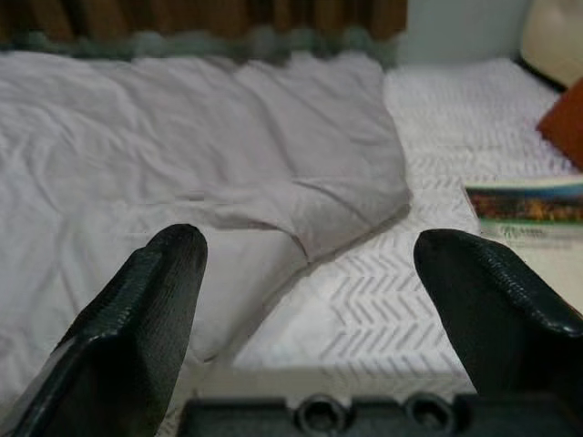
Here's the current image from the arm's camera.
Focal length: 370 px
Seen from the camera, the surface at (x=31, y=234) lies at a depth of 50 centimetres.
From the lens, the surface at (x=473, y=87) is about 91 centimetres away.
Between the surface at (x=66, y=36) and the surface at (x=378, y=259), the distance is 106 centimetres.
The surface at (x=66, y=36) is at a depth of 100 centimetres.
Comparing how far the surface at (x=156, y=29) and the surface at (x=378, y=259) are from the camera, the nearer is the surface at (x=378, y=259).
